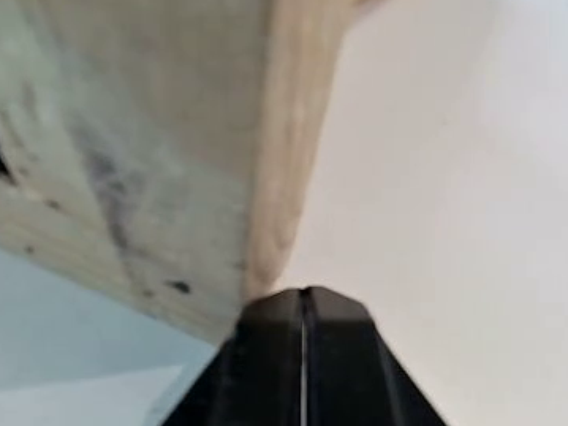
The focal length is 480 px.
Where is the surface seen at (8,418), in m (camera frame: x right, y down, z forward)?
(-0.049, 0.036, 0.082)

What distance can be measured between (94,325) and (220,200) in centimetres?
4.6

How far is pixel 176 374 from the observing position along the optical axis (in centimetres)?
9.0

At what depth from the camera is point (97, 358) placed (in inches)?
3.54

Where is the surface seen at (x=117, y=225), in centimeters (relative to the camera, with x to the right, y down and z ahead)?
(-2.9, 0.2, 8.4)

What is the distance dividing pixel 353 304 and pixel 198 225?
0.099ft

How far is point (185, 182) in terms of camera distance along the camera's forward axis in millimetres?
69

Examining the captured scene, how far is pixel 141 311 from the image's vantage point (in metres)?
0.10

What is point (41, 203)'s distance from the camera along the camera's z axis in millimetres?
89

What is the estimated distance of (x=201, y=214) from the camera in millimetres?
73

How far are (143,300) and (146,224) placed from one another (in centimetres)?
2.5

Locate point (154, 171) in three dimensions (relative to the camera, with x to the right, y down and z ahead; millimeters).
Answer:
(-18, -6, 70)

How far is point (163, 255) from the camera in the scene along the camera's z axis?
0.280ft

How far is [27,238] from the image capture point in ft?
0.32

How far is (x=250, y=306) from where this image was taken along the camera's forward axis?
8.4 centimetres
